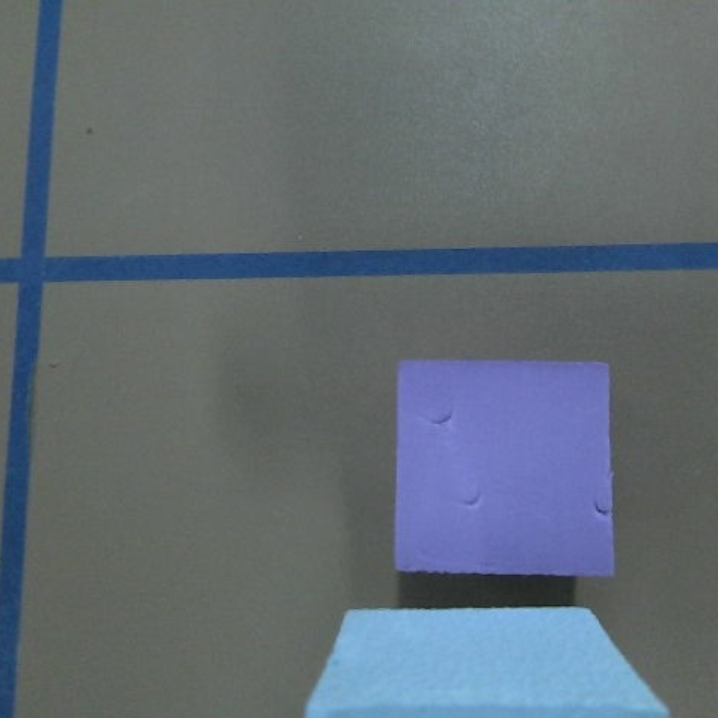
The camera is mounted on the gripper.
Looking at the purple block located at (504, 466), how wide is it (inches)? It's about 2.4 in across.
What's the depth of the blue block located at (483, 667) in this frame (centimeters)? The camera is 13.4 cm from the blue block located at (483, 667).
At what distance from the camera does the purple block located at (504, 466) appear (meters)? I'd say 0.198 m.
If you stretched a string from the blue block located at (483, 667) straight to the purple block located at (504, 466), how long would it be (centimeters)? I'd say 7.1 cm.
